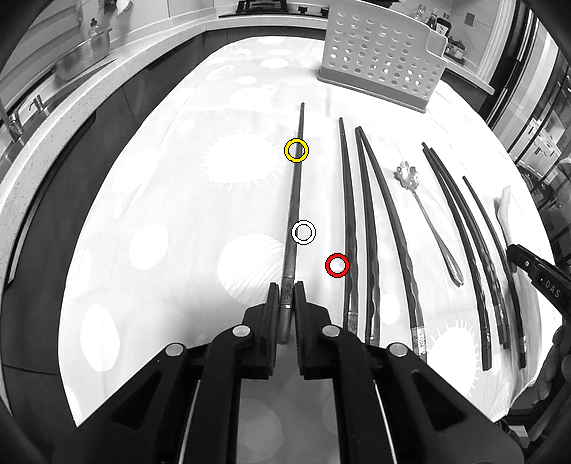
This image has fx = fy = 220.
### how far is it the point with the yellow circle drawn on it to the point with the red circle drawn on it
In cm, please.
11

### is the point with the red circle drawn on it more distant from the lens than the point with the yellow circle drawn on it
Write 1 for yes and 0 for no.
0

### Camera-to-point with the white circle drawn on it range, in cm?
15

